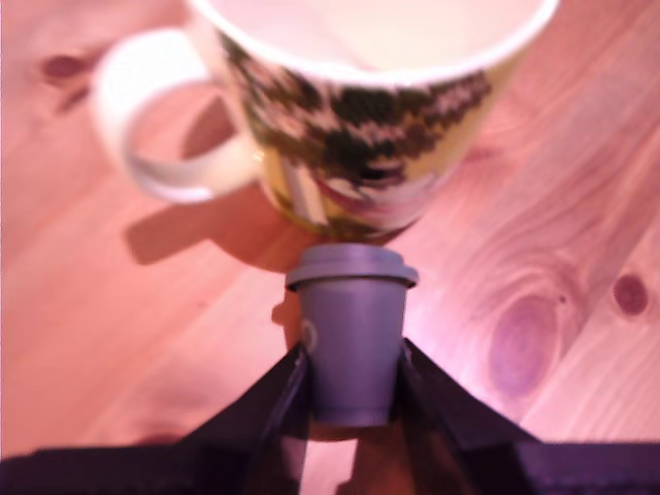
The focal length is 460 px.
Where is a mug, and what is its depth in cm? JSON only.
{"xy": [352, 149], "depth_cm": 10.1}
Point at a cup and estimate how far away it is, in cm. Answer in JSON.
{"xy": [352, 286], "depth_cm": 11.1}
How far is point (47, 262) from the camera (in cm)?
15.1
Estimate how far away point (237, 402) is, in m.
0.092
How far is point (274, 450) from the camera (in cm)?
8.4
